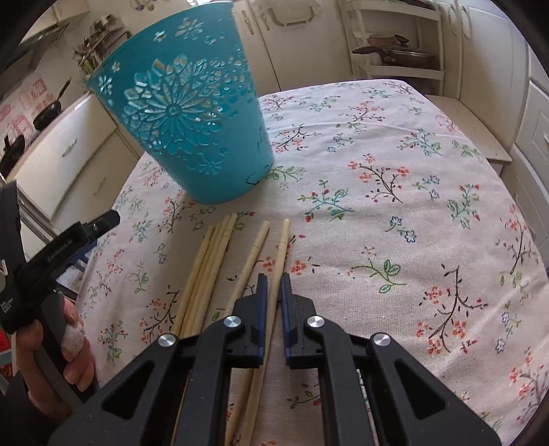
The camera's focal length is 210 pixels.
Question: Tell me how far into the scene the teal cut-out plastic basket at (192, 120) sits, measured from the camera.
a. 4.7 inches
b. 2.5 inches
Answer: a

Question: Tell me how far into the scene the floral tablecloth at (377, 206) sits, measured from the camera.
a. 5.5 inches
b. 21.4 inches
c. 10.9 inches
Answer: a

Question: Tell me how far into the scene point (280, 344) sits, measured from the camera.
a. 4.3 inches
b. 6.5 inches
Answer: a

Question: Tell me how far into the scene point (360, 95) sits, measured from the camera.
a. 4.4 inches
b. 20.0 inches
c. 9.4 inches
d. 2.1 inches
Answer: c

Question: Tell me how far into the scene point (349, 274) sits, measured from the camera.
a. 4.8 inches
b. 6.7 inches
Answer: a

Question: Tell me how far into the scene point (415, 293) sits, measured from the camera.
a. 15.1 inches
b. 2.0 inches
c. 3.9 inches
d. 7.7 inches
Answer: c

